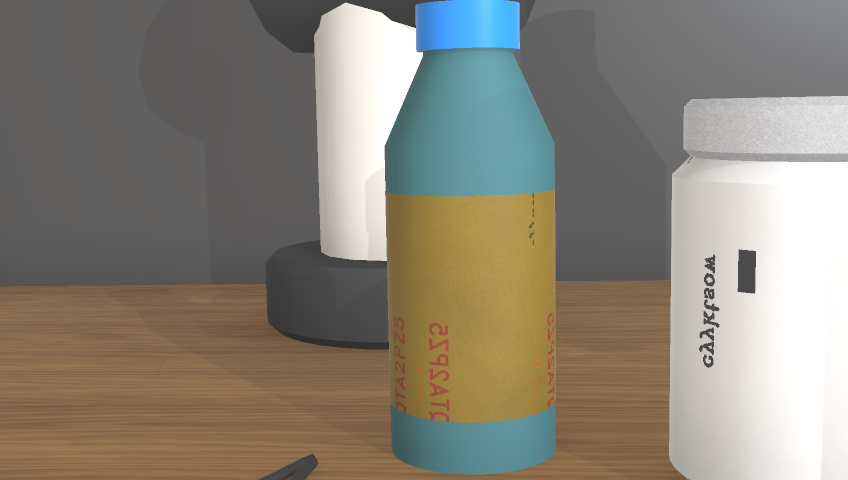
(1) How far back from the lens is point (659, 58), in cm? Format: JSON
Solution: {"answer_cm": 59.7}
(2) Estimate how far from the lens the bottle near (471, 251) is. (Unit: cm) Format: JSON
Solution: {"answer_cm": 28.9}
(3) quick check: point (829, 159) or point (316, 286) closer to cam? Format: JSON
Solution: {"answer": "point (829, 159)"}
